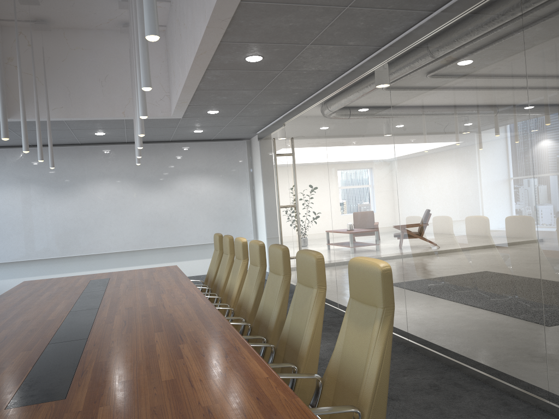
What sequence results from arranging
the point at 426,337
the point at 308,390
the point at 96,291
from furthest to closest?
the point at 96,291
the point at 426,337
the point at 308,390

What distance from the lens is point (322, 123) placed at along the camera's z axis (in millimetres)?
7631

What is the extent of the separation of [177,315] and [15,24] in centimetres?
428

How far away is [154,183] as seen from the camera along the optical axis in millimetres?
11427

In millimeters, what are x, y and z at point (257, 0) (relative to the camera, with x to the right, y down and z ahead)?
(-183, -1773, 4110)

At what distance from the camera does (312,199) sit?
829 centimetres

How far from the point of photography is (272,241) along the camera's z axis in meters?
10.9

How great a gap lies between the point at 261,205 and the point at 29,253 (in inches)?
207

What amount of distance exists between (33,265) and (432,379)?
9.36 meters

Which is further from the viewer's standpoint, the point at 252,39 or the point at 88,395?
the point at 252,39

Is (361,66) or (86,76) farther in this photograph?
(86,76)

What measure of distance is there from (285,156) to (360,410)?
729cm

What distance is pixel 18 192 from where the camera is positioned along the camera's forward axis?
10.6 metres

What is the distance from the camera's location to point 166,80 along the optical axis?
8.61 m

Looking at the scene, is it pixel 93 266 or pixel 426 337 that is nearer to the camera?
pixel 426 337

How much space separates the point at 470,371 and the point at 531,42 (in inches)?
116

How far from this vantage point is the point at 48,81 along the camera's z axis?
805 centimetres

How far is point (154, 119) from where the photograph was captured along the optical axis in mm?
8830

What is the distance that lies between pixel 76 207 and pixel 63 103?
3438mm

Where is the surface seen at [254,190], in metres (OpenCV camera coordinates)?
(-0.64, -0.48, 12.29)

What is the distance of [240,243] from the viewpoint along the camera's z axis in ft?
18.8

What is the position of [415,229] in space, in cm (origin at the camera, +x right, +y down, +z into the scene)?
(150, 22, 533)

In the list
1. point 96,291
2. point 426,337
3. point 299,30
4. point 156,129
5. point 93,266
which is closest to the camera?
point 299,30
